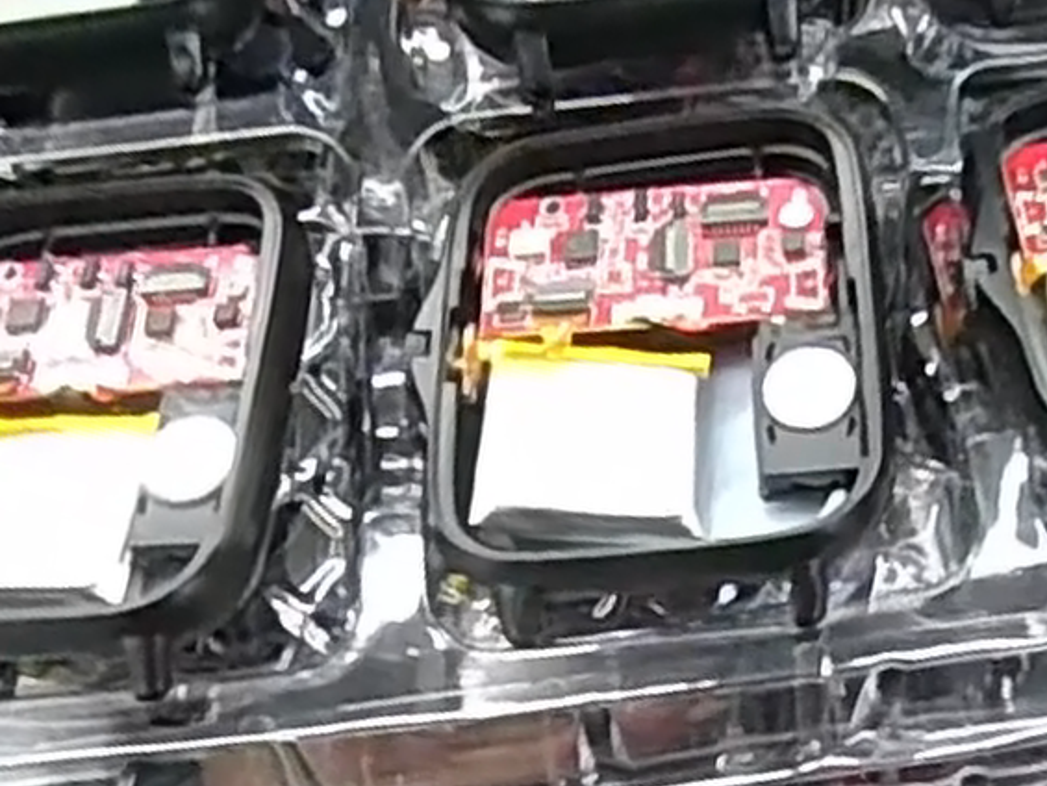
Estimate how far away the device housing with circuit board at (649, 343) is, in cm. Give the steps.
Edges: (798, 104), (802, 628)
True size: about 4.5 cm
Size in the image = sqrt((802 - 798)^2 + (628 - 104)^2) = 524 px
Focal length: about 1370 px
Depth = focal length * true size / size in the image = 1370 * 4.5 / 524 = 11.8 cm
